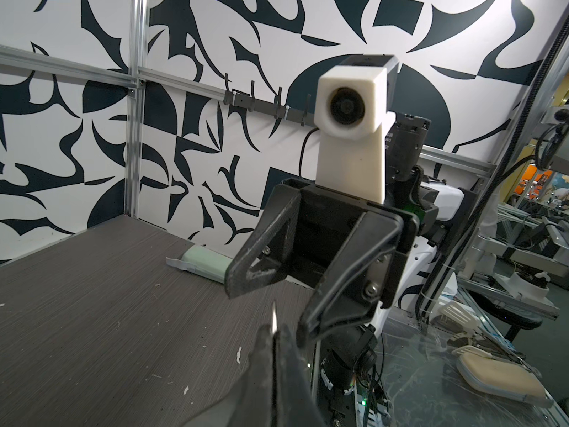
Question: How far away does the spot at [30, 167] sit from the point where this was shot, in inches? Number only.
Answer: 20.9

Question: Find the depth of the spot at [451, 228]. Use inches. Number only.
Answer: 16.9

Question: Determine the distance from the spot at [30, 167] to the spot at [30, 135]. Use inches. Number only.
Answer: 2.7

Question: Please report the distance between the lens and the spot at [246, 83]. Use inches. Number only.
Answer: 26.1

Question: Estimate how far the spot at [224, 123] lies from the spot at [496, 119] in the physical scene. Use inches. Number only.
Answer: 27.4

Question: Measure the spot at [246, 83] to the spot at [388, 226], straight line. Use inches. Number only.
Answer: 25.9

